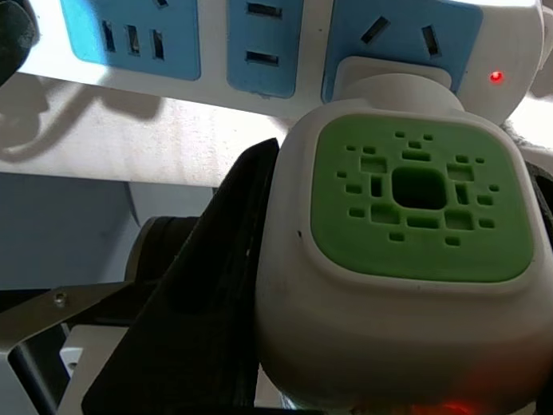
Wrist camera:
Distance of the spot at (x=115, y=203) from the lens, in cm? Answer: 118.9 centimetres
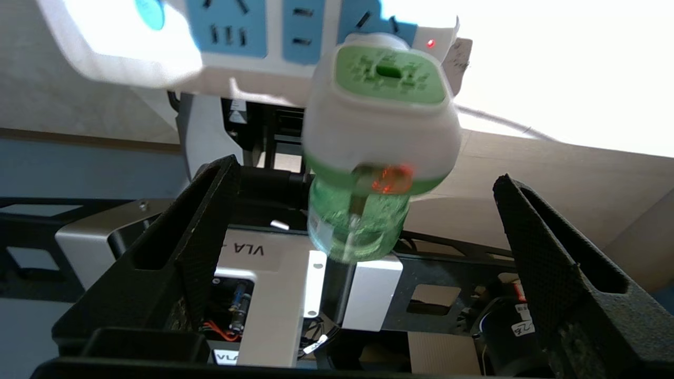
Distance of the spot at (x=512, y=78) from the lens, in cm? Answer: 20.2 centimetres
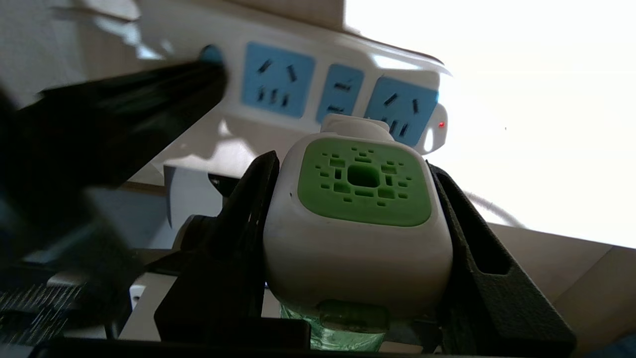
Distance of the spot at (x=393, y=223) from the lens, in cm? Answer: 8.0 centimetres
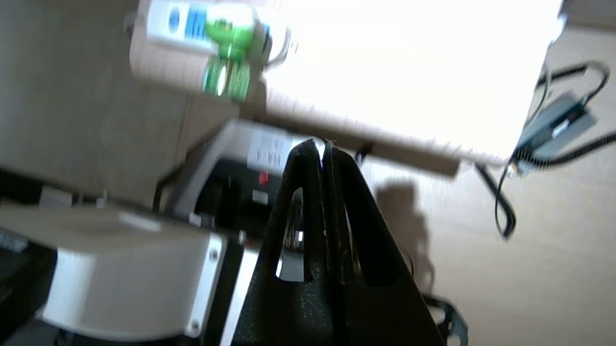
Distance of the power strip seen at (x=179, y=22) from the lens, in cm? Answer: 47.7 centimetres
